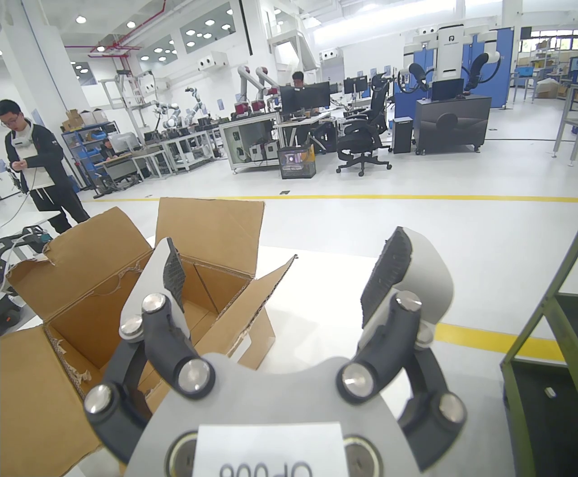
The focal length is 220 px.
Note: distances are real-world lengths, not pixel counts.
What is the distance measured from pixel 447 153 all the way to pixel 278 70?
453.8cm

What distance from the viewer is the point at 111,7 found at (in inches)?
178.88

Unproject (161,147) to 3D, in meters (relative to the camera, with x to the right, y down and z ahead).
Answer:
(-2.729, -1.994, 5.075)

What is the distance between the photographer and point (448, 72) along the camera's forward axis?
8.732 ft

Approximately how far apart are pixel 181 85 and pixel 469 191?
7.962 m

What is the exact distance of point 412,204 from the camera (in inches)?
76.07

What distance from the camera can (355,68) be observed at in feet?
16.724

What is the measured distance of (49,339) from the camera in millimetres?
319

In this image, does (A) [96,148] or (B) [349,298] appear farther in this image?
(A) [96,148]

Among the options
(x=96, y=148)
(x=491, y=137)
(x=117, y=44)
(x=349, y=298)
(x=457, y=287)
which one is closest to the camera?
(x=349, y=298)

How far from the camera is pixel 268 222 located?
7.149ft

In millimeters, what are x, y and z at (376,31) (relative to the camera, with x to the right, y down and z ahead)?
(2408, -4782, 4763)

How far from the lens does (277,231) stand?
200.7cm

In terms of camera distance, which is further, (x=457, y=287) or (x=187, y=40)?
(x=187, y=40)

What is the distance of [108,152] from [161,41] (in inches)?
163.18

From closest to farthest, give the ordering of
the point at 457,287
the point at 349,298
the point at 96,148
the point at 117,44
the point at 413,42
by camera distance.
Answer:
the point at 349,298
the point at 457,287
the point at 413,42
the point at 96,148
the point at 117,44

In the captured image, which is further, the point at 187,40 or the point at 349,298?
the point at 187,40

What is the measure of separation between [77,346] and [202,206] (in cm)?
36.2

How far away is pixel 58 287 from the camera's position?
37.5 cm

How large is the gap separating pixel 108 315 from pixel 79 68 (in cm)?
915.4

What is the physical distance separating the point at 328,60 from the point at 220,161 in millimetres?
3854

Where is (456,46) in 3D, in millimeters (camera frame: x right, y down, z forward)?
(2366, -2427, 2497)

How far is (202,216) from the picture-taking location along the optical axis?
41.7cm
